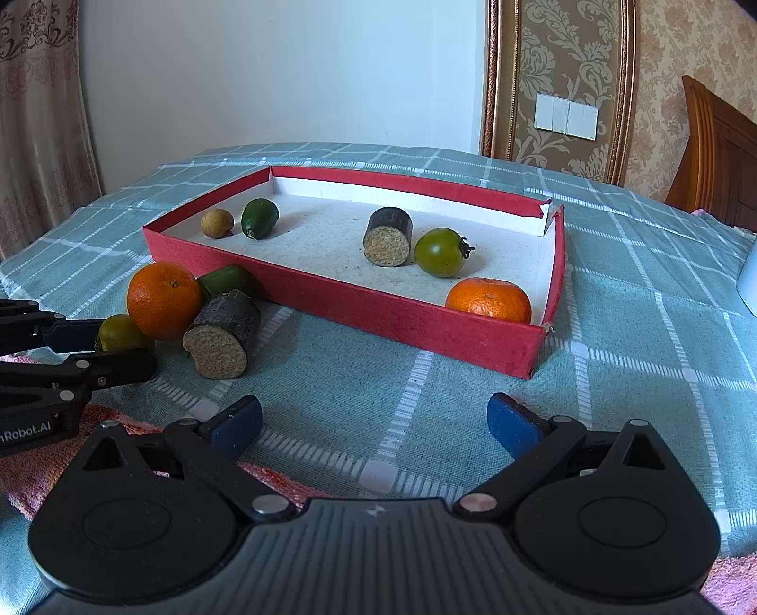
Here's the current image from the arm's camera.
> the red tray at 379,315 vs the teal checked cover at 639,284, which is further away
teal checked cover
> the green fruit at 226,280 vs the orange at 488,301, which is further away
green fruit
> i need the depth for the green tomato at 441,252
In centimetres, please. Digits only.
22.7
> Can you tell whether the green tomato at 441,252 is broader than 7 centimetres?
No.
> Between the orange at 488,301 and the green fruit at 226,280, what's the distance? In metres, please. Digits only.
0.145
